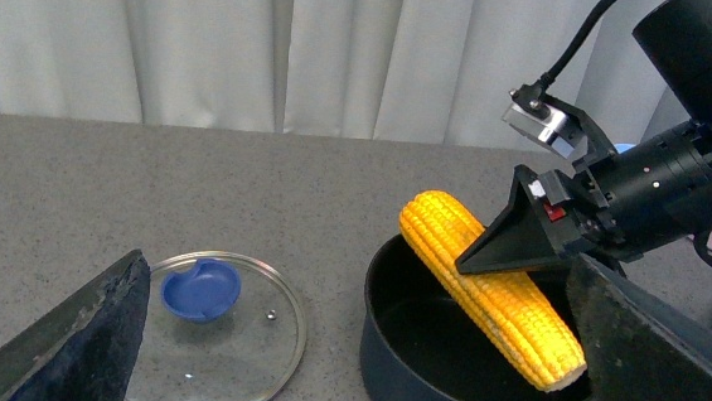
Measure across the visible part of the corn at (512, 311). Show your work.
Real span: about 14.7 cm
Edges: (415, 199), (572, 381)
Span in pixels = sqrt((572 - 415)^2 + (381 - 199)^2) = 240 px
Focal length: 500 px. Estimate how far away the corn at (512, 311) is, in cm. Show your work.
Depth = focal length * real span / span in pixels = 500 * 14.7 / 240 = 30.6 cm
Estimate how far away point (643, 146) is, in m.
0.260
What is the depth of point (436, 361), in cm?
40.5
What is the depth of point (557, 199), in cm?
25.7
